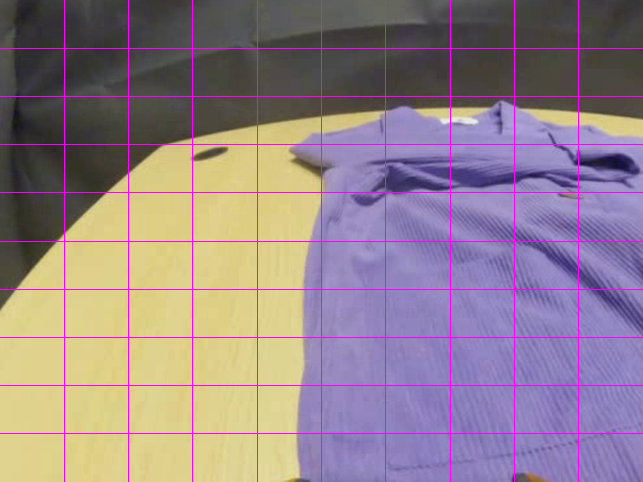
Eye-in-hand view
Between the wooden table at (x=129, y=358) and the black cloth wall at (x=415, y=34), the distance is 72.6 cm.
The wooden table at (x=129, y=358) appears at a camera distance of 24.5 cm.
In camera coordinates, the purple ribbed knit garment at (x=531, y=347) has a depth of 18.5 cm.
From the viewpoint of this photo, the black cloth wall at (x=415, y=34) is 67.0 cm away.
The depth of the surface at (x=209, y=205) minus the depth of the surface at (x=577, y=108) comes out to -25.5 cm.
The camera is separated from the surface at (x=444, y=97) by 73.5 cm.
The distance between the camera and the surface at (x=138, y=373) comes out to 23.1 cm.
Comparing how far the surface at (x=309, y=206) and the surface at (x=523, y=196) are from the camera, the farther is the surface at (x=309, y=206).
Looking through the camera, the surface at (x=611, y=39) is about 60.4 cm away.
